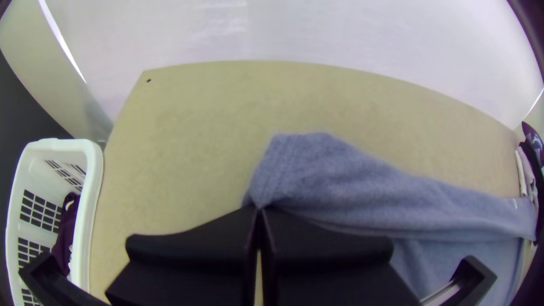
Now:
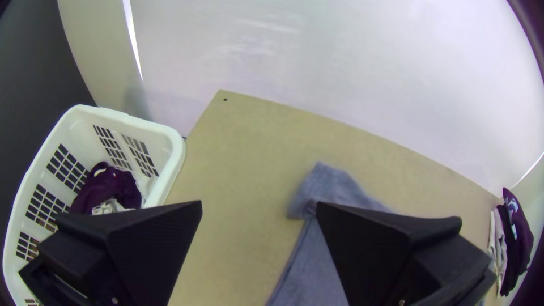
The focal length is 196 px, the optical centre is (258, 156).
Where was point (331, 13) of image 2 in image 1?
out of view
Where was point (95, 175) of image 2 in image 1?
[66, 209]
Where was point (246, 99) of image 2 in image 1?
[175, 70]
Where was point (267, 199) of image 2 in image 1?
[209, 214]
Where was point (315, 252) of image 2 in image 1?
hidden
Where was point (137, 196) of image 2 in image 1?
hidden
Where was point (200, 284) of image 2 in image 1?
out of view
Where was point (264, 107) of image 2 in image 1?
[198, 73]
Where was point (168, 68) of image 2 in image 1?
[108, 70]
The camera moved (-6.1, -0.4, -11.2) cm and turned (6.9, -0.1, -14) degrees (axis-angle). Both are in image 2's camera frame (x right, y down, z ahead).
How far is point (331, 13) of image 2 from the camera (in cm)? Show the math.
In image 1: out of view, so can't triangulate
Depth ≈ 28.5 cm
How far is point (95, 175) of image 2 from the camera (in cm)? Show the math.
In image 1: (66, 209)
Lens distortion: too large to triangulate
Depth ≈ 40.2 cm
